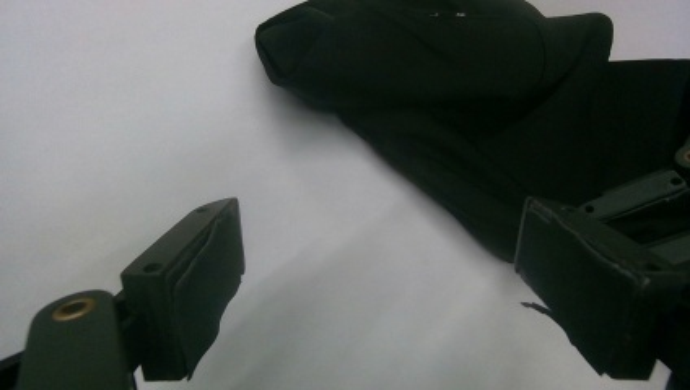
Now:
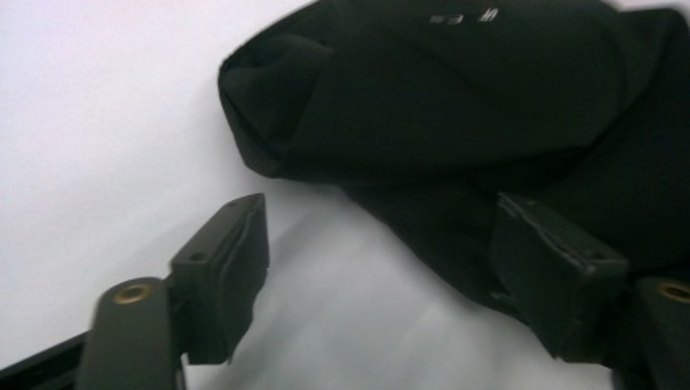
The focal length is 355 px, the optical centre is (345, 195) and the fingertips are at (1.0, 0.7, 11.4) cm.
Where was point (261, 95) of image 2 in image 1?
[287, 43]
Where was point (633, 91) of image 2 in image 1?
[553, 71]
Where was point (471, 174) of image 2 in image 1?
[432, 106]
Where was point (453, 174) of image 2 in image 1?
[419, 104]
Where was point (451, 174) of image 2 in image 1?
[418, 103]
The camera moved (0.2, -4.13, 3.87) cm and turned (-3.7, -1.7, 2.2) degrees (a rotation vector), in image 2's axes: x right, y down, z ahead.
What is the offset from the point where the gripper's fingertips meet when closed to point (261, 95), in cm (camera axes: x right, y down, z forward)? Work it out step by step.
Same point in image 1: (287, 43)
Lens distortion: small
Corrected for the turn = (287, 43) rotated by (3.7, 1.7, -2.2) degrees = (290, 18)
Parallax in y = 18 - 95 = -77 px
Pixels from centre = 18 - 195 = -177 px
Depth = (focal length * move down - pixels from centre * move ahead) / parallax = (355 * (-4.13) - (-177) * 3.87) / (-77) = (-1466.15 - (-684.99)) / (-77) = -781.16 / (-77) = 10.1 cm
Right of the camera = (x - centre x) * depth / focal length = (261 - 345) * 10.1 / 355 = -2.4 cm
Down from the camera = (y - centre y) * depth / focal length = (95 - 195) * 10.1 / 355 = -2.8 cm
From the fingertips = (right, down, depth) - fingertips = (-2.4, -2.8, 10.1) - (1.0, 0.7, 11.4) = (-3.4, -3.5, -1.3) cm
Between the fingers? no
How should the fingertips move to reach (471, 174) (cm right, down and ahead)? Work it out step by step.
Same point in image 1: (432, 106)
Lens distortion: small
Corrected for the turn = (432, 106) rotated by (3.7, 1.7, -2.2) degrees = (441, 77)
Parallax in y = 77 - 174 = -97 px
Pixels from centre = 77 - 195 = -118 px
Depth = (focal length * move down - pixels from centre * move ahead) / parallax = (355 * (-4.13) - (-118) * 3.87) / (-97) = (-1466.15 - (-456.66)) / (-97) = -1009.49 / (-97) = 10.4 cm
Right of the camera = (x - centre x) * depth / focal length = (471 - 345) * 10.4 / 355 = 3.7 cm
Down from the camera = (y - centre y) * depth / focal length = (174 - 195) * 10.4 / 355 = -0.6 cm
From the fingertips = (right, down, depth) - fingertips = (3.7, -0.6, 10.4) - (1.0, 0.7, 11.4) = (2.7, -1.3, -1.0) cm
Between the fingers? maybe
